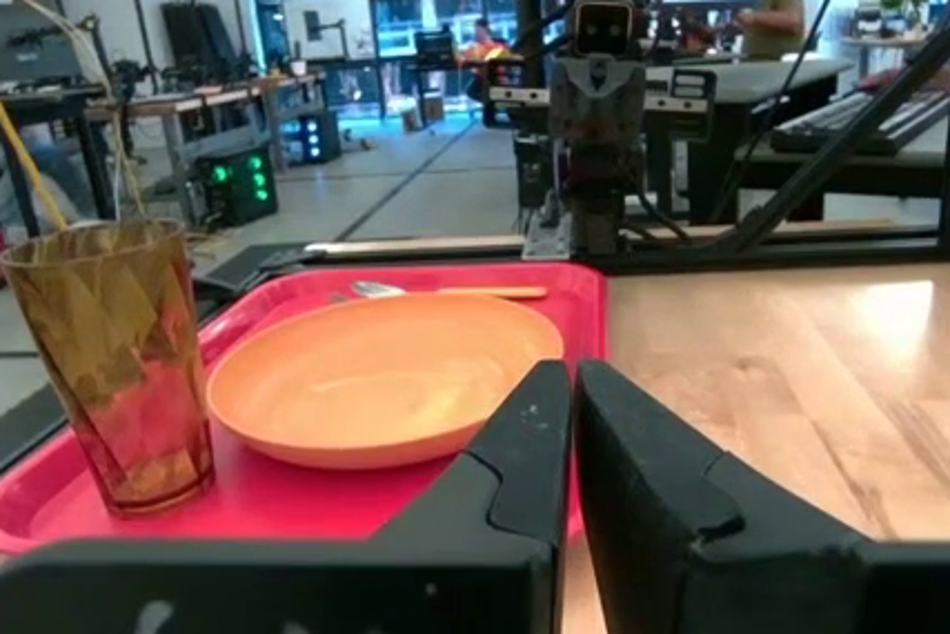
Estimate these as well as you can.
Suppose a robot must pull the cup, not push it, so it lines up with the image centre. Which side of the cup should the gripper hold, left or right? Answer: right
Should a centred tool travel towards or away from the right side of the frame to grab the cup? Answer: away from
